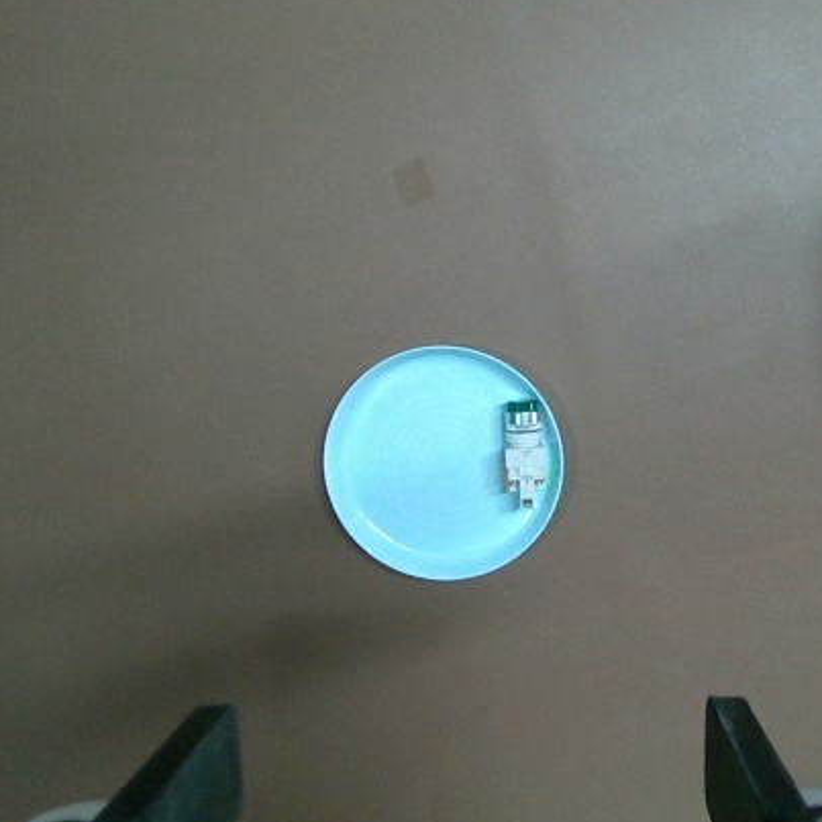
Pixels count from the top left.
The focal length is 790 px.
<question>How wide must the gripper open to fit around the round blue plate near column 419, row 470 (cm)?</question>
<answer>18.7 centimeters</answer>
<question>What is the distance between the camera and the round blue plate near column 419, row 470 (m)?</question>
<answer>0.624 meters</answer>
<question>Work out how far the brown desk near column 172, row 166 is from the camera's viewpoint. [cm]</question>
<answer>58.8 centimeters</answer>
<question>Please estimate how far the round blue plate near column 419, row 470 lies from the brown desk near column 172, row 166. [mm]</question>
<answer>294 millimeters</answer>
